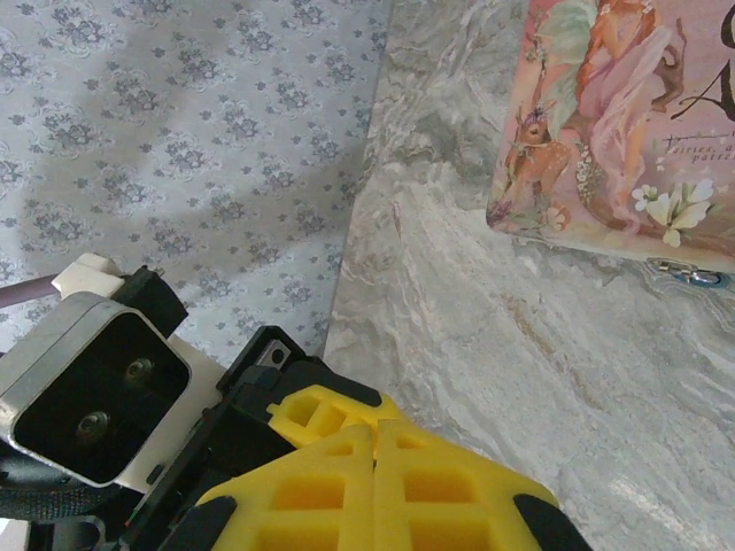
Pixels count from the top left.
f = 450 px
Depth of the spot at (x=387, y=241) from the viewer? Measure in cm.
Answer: 57.1 cm
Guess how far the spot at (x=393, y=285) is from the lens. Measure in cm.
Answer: 55.0 cm
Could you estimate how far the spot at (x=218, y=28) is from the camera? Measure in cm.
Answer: 57.4 cm
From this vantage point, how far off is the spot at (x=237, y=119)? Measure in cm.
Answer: 61.2 cm
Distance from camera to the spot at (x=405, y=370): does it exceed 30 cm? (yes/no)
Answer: yes
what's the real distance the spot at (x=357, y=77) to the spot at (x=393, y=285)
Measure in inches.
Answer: 13.6 in
